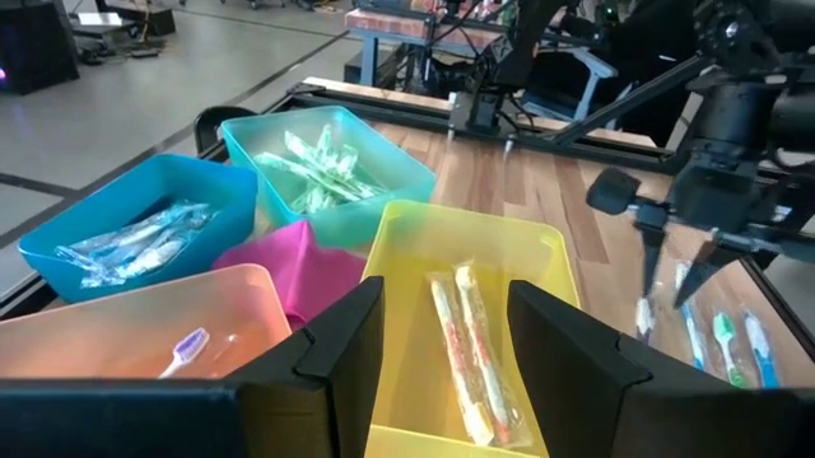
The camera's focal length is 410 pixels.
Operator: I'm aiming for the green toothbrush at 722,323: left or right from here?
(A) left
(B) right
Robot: B
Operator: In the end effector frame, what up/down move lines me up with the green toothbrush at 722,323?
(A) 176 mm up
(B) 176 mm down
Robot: B
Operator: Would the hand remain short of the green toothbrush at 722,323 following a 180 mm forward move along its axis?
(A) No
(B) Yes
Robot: B
